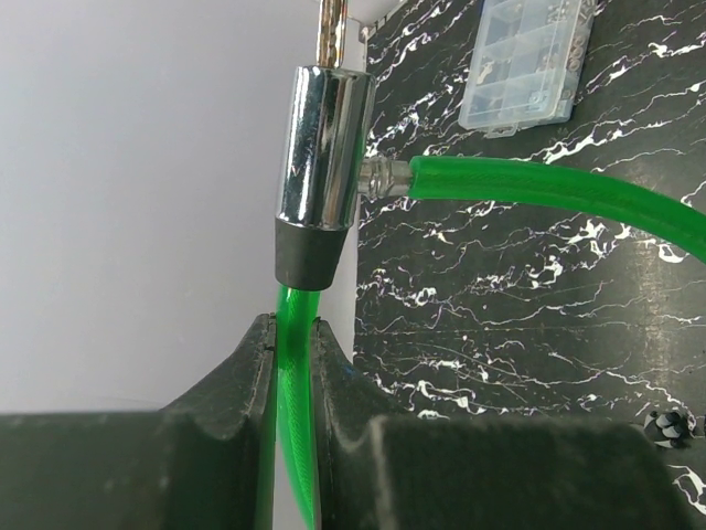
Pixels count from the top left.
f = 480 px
<question>The spot at pixel (36, 200) vs the spot at pixel (72, 485): is the first one farther from the camera?</question>
<answer>yes</answer>
<question>How far is the spot at pixel (72, 485) to the spot at pixel (4, 364)? Give it in meters. Use a full sentence.</question>
<answer>The direct distance between the spot at pixel (72, 485) and the spot at pixel (4, 364) works out to 0.693 m.</answer>
<question>Can you tell how far the spot at pixel (557, 127) is from the camera? Give it in meters. Use a full sentence.</question>
<answer>Looking through the camera, the spot at pixel (557, 127) is about 0.565 m away.</answer>
<question>Estimate the distance between the camera and the spot at pixel (500, 48). Give it in meters. Use a full sentence.</question>
<answer>From where the picture was taken, the spot at pixel (500, 48) is about 0.606 m away.</answer>
